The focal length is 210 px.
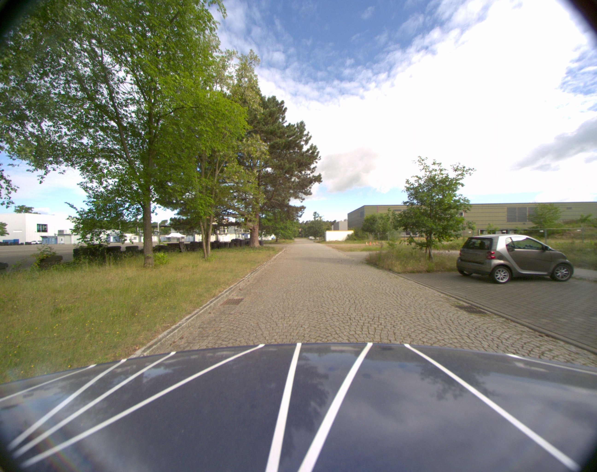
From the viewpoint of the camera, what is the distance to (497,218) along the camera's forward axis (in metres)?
61.1

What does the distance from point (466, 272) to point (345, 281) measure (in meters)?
4.26

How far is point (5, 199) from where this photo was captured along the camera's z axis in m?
5.70

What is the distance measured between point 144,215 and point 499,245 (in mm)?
12485

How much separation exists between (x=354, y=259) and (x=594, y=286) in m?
10.3

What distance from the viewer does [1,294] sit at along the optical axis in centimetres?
498

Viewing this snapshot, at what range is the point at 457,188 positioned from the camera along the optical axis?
9.82 metres

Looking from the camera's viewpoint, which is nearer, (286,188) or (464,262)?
(464,262)

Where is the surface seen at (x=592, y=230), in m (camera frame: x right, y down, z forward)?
(59.32, -1.51, 42.45)

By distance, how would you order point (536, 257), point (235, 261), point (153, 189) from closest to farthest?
1. point (536, 257)
2. point (153, 189)
3. point (235, 261)

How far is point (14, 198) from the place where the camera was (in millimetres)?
5967

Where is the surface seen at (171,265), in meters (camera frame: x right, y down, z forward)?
(-5.74, 1.20, 9.38)

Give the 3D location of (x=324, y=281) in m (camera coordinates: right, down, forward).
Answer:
(0.93, 1.63, 7.99)

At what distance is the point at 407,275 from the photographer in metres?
8.98

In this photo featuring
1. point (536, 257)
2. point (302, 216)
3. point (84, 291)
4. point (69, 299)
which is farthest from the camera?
point (302, 216)

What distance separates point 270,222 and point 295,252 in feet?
84.2

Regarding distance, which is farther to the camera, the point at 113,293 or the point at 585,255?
the point at 585,255

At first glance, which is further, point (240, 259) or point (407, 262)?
point (240, 259)

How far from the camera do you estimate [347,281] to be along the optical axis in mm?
7833

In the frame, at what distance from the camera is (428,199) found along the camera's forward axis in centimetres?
969

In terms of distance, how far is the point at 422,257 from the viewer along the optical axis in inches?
420

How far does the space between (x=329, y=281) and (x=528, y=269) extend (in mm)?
6212

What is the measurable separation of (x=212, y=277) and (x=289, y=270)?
13.0 ft
